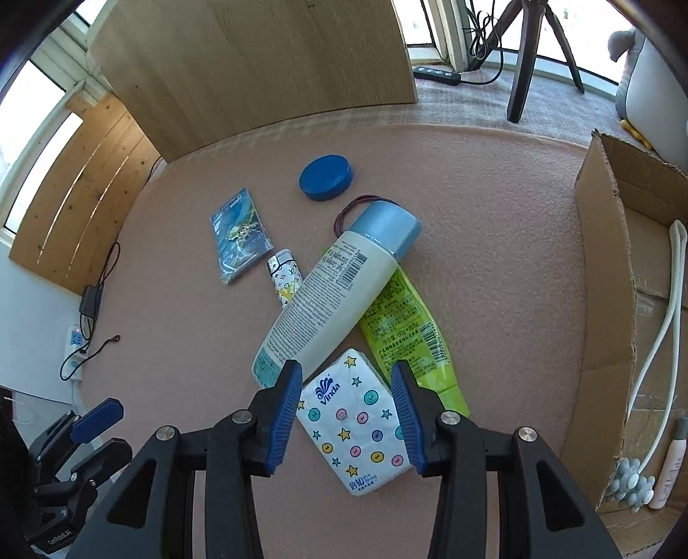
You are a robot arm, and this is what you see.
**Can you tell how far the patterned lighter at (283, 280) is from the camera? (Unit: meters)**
0.20 m

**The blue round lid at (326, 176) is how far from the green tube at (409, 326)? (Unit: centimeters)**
15 cm

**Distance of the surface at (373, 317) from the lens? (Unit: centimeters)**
16 cm

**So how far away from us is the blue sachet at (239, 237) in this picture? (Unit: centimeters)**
24 cm

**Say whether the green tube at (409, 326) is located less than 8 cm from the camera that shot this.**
nope

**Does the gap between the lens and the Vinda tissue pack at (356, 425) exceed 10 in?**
nope

